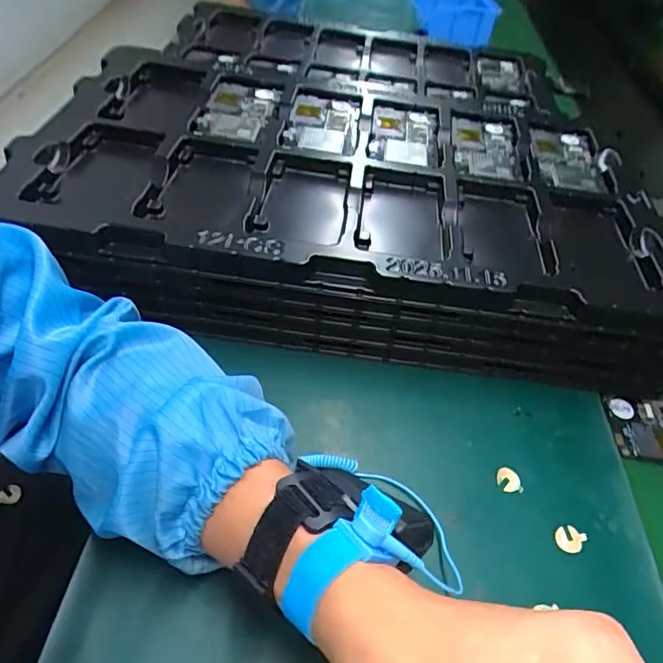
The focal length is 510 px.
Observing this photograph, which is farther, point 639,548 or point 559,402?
point 559,402

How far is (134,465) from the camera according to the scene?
0.821 feet

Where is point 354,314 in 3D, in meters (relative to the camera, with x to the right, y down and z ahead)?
(0.018, -0.012, 0.391)

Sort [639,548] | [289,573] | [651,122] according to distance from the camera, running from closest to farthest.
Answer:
[289,573] < [639,548] < [651,122]

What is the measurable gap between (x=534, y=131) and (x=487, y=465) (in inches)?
15.69

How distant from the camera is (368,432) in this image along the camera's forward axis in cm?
36.8

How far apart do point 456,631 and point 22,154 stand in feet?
1.49

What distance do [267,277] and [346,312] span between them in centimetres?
6.5

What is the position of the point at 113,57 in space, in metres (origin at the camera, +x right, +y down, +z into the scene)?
(-0.227, -0.285, 0.568)

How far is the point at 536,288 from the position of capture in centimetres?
37.0

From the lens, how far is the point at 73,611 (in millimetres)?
267

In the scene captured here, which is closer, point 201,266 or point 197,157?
point 201,266

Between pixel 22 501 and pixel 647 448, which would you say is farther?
pixel 22 501

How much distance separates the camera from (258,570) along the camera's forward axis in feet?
0.73

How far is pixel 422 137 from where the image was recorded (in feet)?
1.77

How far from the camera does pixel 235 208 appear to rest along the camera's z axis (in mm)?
402

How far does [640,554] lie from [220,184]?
0.43 metres

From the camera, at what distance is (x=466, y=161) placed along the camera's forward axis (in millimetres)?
521

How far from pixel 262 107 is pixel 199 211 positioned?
0.19 meters

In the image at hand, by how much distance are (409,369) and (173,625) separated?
0.25 metres

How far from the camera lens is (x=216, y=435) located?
0.848 feet

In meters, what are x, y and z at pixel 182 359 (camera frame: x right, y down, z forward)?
(-0.091, 0.018, 0.316)

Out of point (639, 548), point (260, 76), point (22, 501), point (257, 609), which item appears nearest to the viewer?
point (257, 609)
